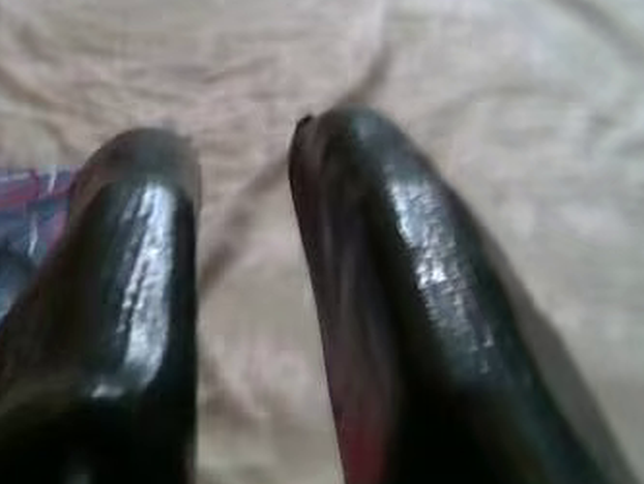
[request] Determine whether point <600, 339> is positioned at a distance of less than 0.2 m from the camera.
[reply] nope
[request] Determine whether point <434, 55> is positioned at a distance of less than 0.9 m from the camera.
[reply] yep
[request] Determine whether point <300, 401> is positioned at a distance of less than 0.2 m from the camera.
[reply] nope
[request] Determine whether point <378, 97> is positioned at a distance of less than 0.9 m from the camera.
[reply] yep
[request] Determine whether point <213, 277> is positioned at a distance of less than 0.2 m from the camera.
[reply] nope
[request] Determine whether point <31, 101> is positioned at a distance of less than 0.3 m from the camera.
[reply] nope
